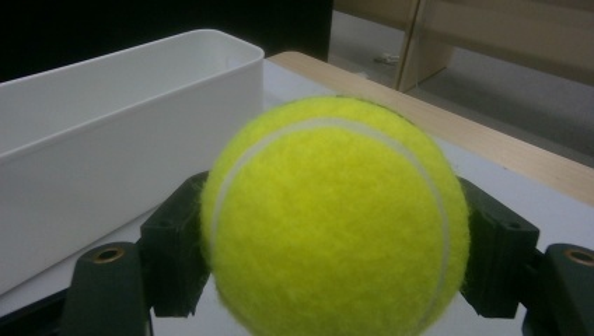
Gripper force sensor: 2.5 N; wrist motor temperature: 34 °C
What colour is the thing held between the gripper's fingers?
It is a bright yellow-green.
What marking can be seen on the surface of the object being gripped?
A curved pale line
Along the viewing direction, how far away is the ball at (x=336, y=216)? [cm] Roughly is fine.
6 cm.
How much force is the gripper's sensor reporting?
2.5 N
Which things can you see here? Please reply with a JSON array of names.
["tennis ball", "gripper fingers", "white open container", "table"]
